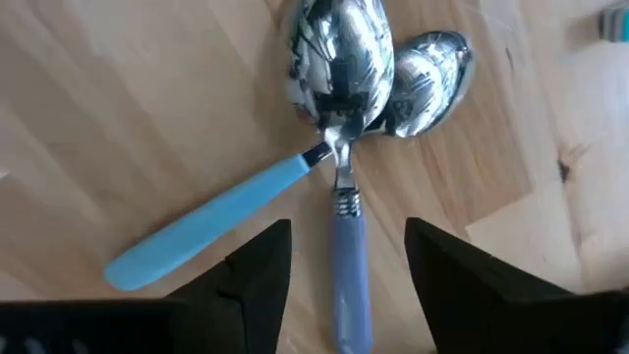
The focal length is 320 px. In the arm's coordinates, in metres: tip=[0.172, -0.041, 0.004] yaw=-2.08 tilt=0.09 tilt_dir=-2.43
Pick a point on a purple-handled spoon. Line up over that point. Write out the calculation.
Purple-handled spoon: pixel (350, 265)
Where the gripper would land: (343, 207)
Error right in the picture ≈ 0.004 m
Error up in the picture ≈ -0.030 m
Picture right, in the arm's axes = (cos(yaw), sin(yaw)) = (cos(-2.08), sin(-2.08)) = (-0.487, -0.873)
Picture up, in the arm's axes = (-sin(yaw), cos(yaw)) = (0.873, -0.487)
Move = error right × picture right + error up × picture up = 0.004 × (-0.487, -0.873) + (-0.030) × (0.873, -0.487) = (-0.028, 0.011) m
Target = tip + move = (0.172, -0.041) + (-0.028, 0.011) = (0.144, -0.030) m
Distance to move = √((-0.028)² + 0.011²) = 0.030 m
Already lined up (within 0.02 m)? 0.030 ≥ 0.02, so no
